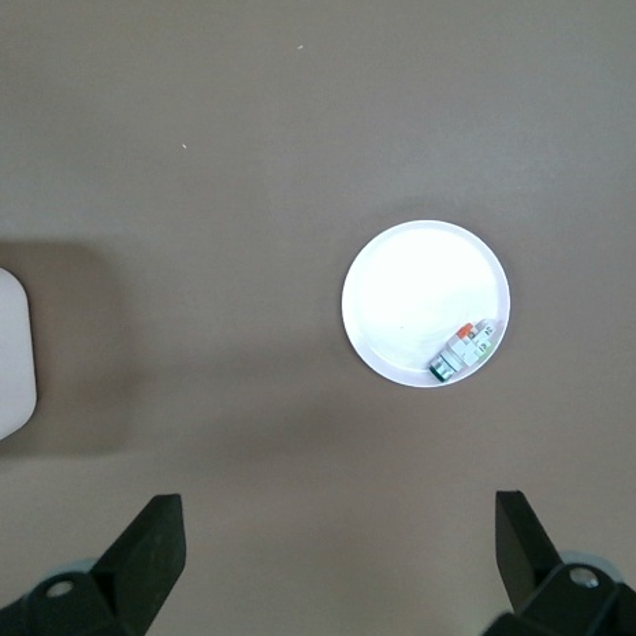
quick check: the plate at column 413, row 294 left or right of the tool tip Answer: Right, as far as I can tell.
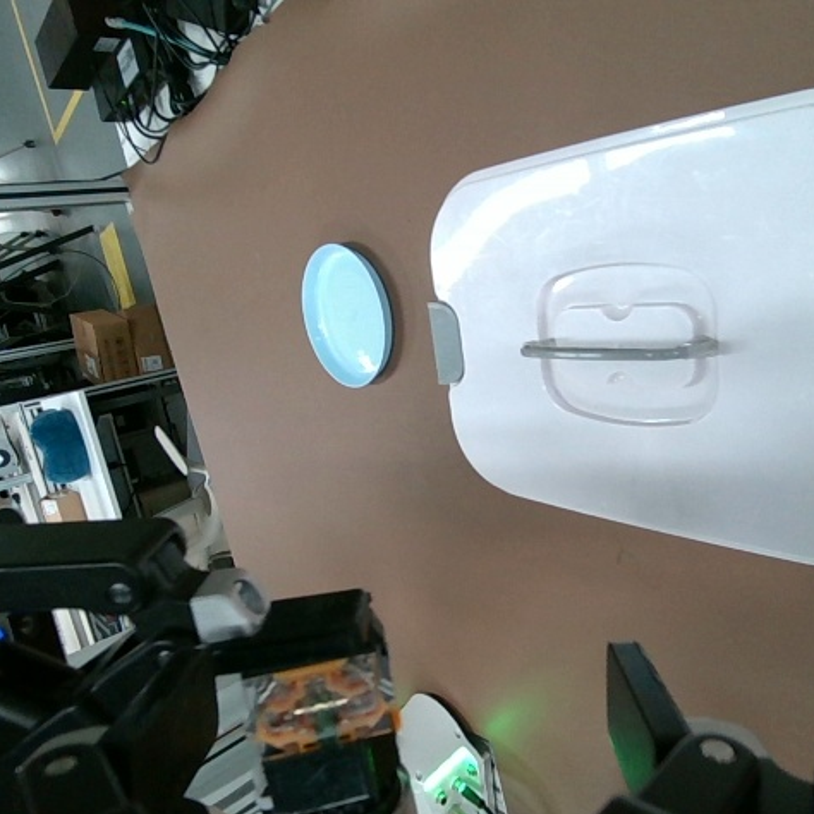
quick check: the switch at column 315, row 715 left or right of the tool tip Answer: Left, as far as I can tell.
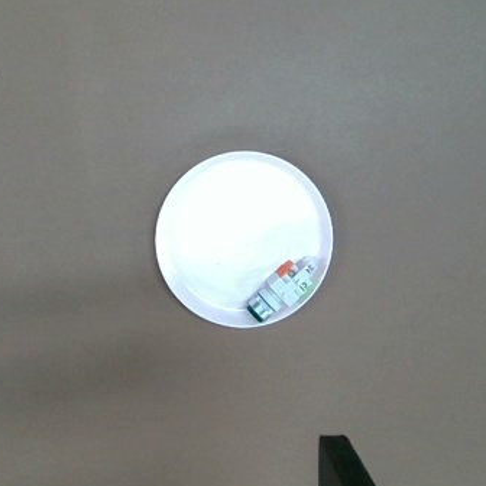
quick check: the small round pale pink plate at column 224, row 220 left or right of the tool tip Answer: Right, as far as I can tell.
